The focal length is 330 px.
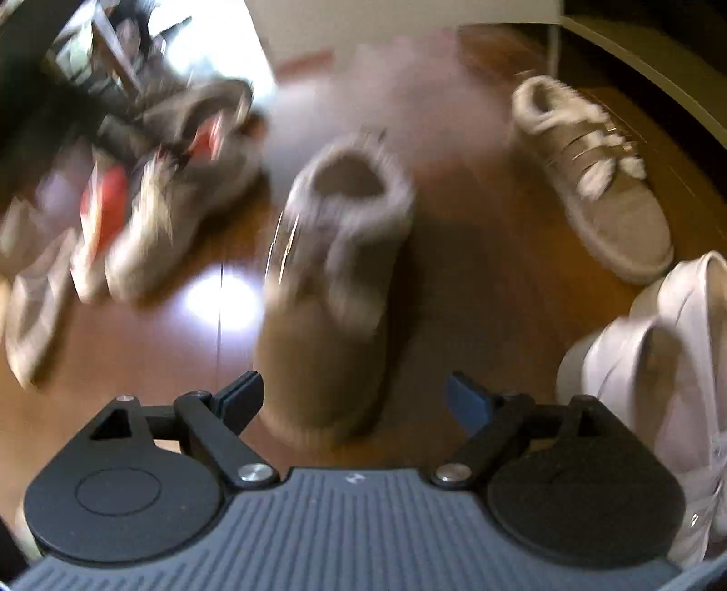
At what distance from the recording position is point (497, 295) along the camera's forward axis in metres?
0.296

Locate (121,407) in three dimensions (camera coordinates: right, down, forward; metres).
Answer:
(-0.063, 0.030, 0.073)

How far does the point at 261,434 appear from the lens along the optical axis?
277 millimetres

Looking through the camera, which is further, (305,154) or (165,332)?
(305,154)

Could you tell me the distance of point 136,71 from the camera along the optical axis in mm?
1609

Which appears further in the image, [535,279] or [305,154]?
[305,154]

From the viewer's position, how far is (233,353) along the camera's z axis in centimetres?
32.5

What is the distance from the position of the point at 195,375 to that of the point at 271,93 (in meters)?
0.574

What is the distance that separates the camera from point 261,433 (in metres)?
0.278

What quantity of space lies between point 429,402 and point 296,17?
42.4 cm

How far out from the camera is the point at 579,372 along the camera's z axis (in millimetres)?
200

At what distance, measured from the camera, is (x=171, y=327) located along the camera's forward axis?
0.361m

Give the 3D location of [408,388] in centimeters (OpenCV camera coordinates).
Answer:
(4.5, 7.7, 27.4)

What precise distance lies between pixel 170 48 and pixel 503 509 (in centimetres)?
263.9

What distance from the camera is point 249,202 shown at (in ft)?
1.417

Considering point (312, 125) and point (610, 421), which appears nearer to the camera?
point (610, 421)

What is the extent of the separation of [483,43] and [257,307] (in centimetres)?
71.1

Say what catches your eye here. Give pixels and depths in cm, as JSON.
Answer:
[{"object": "dark wooden floor", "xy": [477, 282], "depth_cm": 30.7}]
